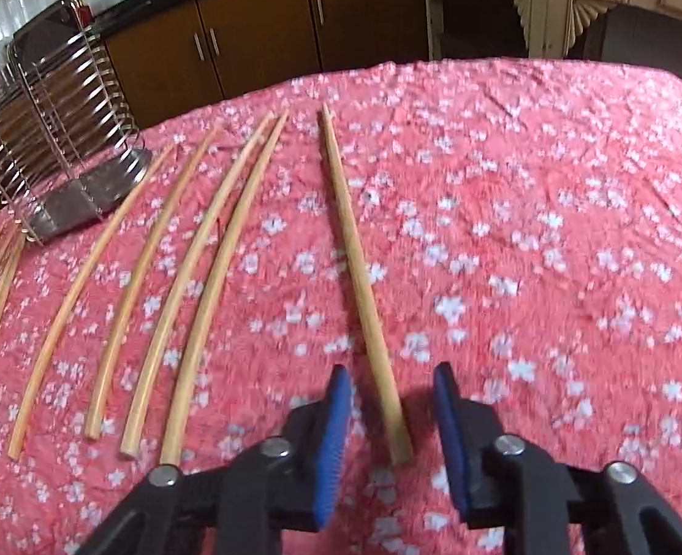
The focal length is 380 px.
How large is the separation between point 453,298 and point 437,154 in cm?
10.9

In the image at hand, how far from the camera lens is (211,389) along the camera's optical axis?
5.43 inches

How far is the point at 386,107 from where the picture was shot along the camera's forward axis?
10.48 inches

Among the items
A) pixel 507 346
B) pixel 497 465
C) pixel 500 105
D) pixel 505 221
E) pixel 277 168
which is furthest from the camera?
pixel 500 105

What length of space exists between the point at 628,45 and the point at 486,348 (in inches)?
63.09

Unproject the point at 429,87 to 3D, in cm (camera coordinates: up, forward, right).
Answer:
(16.3, 28.6, 7.1)

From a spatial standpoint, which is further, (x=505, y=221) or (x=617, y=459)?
(x=505, y=221)

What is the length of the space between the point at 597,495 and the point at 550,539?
21 mm

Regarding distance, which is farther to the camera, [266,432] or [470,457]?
[266,432]

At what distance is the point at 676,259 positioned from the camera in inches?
5.24

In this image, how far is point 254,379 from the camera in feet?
0.45

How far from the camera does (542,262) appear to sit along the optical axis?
149mm

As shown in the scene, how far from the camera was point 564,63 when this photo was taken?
31.7cm

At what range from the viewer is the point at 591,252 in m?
0.15

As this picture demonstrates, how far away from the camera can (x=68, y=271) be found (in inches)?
8.31

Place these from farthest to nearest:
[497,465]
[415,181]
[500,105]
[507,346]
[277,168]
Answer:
[500,105] → [277,168] → [415,181] → [507,346] → [497,465]

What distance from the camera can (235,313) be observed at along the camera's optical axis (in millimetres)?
160

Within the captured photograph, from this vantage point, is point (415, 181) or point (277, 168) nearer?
point (415, 181)

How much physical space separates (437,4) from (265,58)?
61.6cm

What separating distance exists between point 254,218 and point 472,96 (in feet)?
0.65

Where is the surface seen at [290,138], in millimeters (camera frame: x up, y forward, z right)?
(98, 255, -38)

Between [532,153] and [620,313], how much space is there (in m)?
0.12

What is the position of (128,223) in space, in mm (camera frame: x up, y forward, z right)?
(37, 228, -148)
